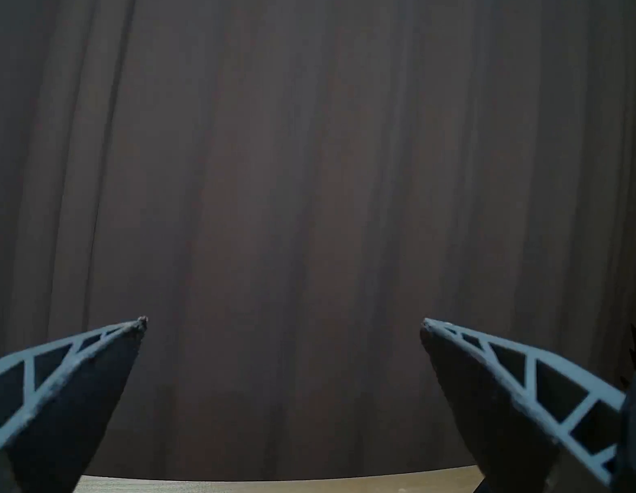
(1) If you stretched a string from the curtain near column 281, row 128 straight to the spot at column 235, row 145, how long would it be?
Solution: They're about 4 in apart.
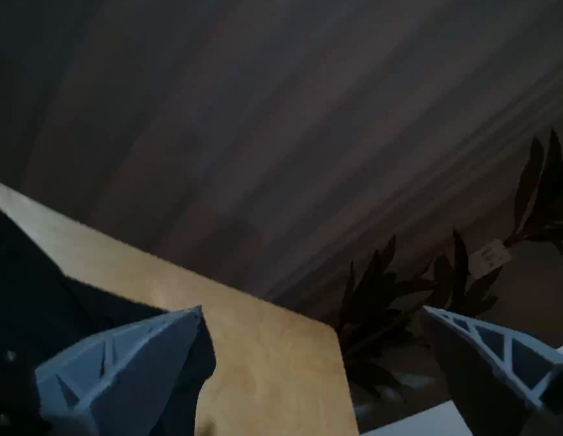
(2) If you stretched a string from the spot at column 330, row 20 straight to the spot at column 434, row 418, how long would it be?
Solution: They're about 34 in apart.
